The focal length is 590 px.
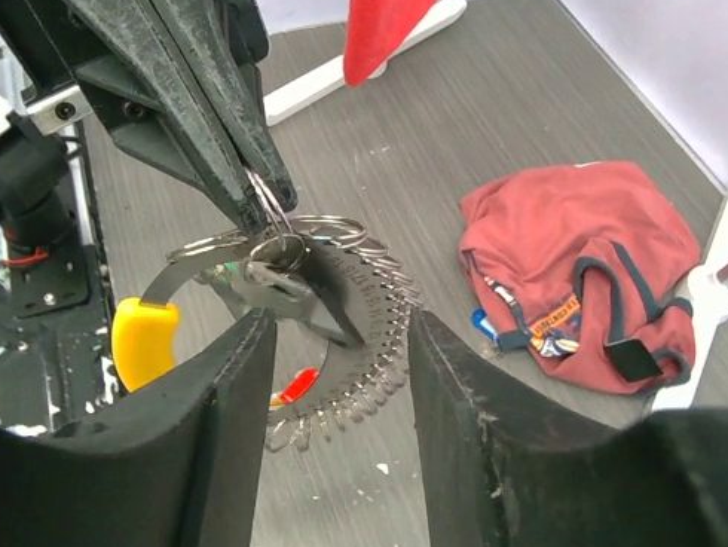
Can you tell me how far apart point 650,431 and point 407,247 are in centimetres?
59.1

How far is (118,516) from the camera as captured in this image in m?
0.055

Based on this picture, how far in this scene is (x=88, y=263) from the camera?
22.74 inches

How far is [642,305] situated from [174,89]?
0.546 m

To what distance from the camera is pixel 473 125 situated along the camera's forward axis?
2.391 ft

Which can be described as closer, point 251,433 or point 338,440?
point 251,433

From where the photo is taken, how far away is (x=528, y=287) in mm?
571

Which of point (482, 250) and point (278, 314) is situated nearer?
point (278, 314)

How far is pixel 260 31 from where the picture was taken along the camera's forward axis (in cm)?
19.0

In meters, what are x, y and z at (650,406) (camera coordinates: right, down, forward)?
(0.262, 0.122, 0.544)

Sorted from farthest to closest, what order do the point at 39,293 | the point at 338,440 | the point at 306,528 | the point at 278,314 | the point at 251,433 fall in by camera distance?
1. the point at 39,293
2. the point at 338,440
3. the point at 306,528
4. the point at 278,314
5. the point at 251,433

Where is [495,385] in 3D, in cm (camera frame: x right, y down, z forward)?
(2.1, 1.8, 9.4)

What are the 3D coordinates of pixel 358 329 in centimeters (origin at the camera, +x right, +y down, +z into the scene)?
(-0.2, 1.7, 18.0)

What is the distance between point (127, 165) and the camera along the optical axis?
0.650 meters

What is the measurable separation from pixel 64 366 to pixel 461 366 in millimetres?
518

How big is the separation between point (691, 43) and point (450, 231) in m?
0.395

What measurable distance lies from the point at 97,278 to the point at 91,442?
1.842 feet

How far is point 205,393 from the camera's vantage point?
0.089 m

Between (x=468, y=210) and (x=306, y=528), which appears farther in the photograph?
(x=468, y=210)

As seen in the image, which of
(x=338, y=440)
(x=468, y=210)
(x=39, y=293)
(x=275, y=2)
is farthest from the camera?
(x=275, y=2)

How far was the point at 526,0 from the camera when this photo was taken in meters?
0.877

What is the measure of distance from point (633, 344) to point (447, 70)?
0.443 m

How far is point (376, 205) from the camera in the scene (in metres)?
0.651
